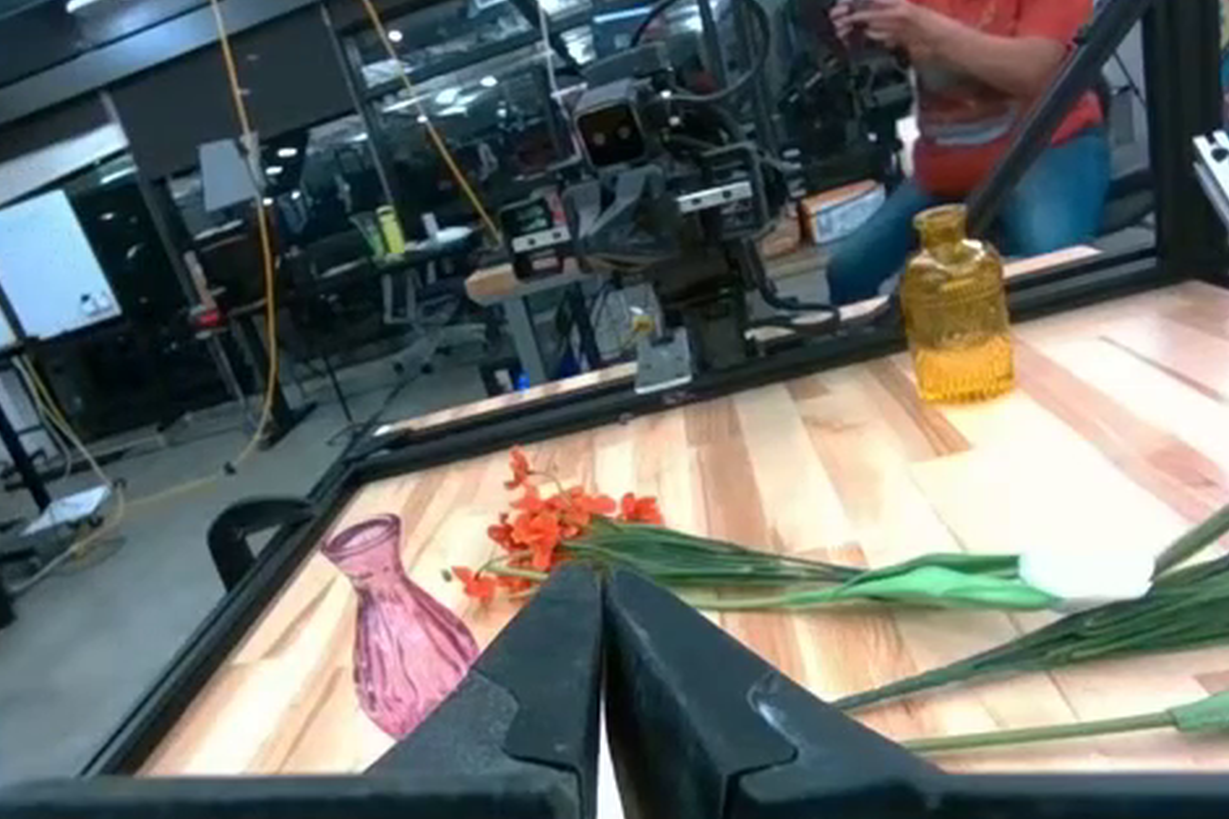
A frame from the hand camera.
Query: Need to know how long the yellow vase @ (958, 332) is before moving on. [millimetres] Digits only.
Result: 131
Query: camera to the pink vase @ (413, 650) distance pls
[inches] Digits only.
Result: 15.1
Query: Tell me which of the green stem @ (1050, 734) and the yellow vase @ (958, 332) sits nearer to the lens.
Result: green stem
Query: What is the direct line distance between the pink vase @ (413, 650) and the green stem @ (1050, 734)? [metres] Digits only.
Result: 0.252
